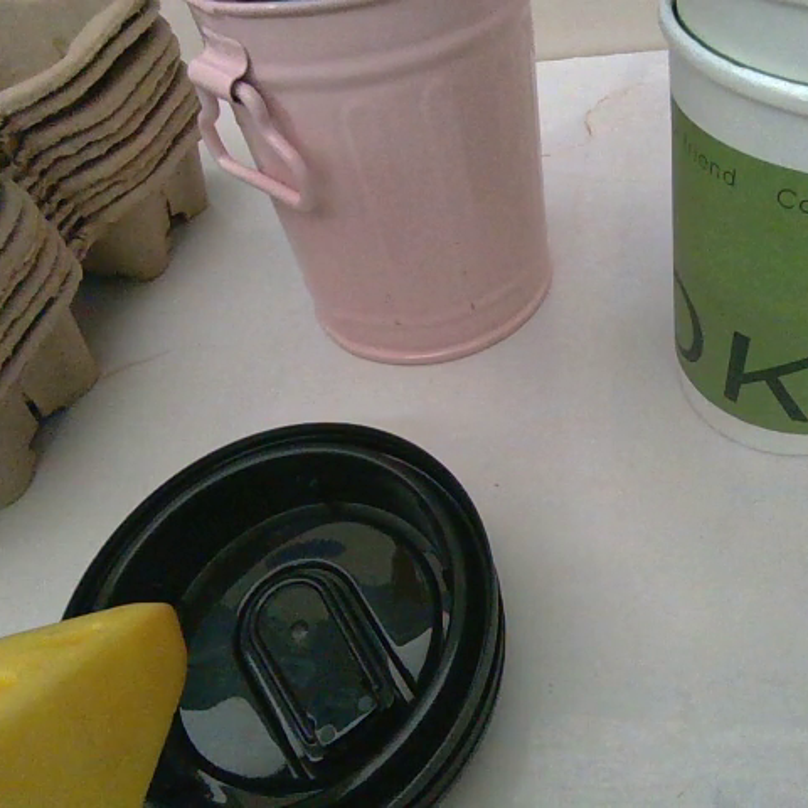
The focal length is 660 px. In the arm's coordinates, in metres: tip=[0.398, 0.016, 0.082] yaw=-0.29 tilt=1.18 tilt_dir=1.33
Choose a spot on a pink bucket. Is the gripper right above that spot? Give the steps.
Pink bucket: pixel (386, 170)
Where the gripper would land: (540, 757)
Gap right in the image ≈ -0.032 m
Gap up in the image ≈ 0.121 m
Image right, in the arm's axes = (cos(yaw), sin(yaw)) = (cos(-0.29), sin(-0.29)) = (0.958, -0.286)
Image up, in the arm's axes = (-sin(yaw), cos(yaw)) = (0.286, 0.958)
Move = gap right * image right + gap up * image up = -0.032 * (0.958, -0.286) + 0.121 * (0.286, 0.958) = (0.004, 0.125) m
New position = tip + move = (0.398, 0.016) + (0.004, 0.125) = (0.402, 0.141) m
Distance to move = sqrt(0.004^2 + 0.125^2) = 0.125 m
Lined up (within 0.02 m)? 0.125 >= 0.02, so no
